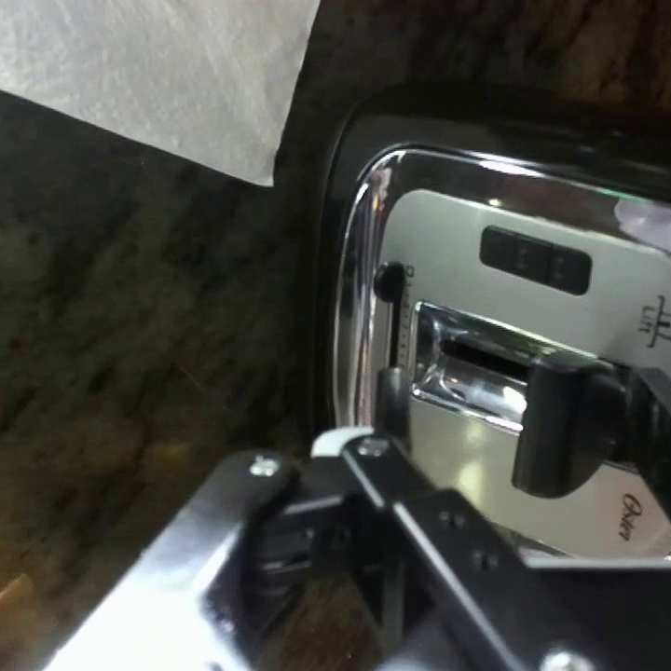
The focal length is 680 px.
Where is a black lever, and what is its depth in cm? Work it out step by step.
Location: (575, 416)
Edge pixels: (561, 496), (584, 357)
Size in pixels = sqrt((584 - 561)^2 + (496 - 357)^2) = 141 px
Real size: about 3.6 cm
Depth = focal length * real size / size in pixels = 680 * 3.6 / 141 = 17.4 cm
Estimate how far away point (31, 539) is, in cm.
22.5
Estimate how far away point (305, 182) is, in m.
0.26
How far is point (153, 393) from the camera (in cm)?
24.2
